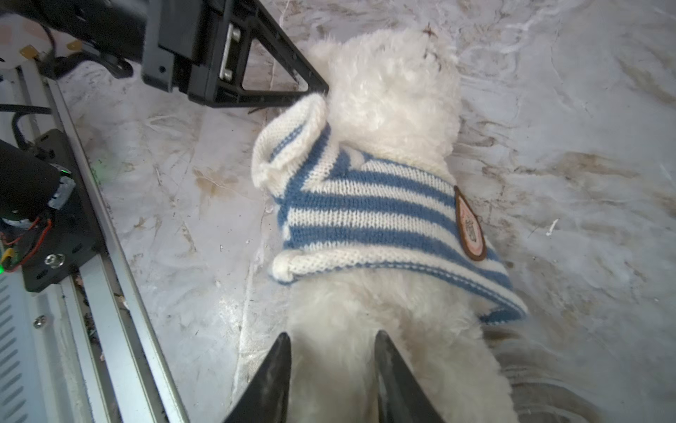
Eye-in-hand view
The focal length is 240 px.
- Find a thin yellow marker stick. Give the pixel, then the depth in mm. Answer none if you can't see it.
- none
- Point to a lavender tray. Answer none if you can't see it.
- none
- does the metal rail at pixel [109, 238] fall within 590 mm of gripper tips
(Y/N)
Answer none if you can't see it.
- Y
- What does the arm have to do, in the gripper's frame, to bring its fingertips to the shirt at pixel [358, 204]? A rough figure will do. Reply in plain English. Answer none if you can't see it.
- The end effector reaches the shirt at pixel [358, 204] with its fingertips after moving 13 mm right, 39 mm up and 38 mm forward.
